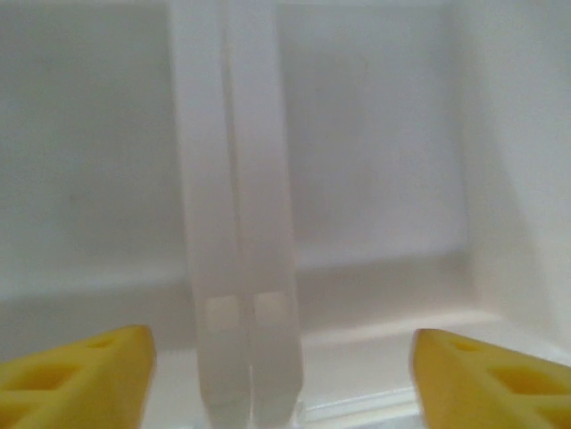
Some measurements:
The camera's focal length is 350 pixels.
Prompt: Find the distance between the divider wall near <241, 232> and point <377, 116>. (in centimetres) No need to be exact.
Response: 11

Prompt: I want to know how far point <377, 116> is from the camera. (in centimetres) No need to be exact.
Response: 16

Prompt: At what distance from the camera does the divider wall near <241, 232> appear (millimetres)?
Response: 71

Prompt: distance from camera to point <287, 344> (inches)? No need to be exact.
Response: 3

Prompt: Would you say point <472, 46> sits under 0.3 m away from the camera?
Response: yes

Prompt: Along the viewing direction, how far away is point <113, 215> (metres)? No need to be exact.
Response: 0.14

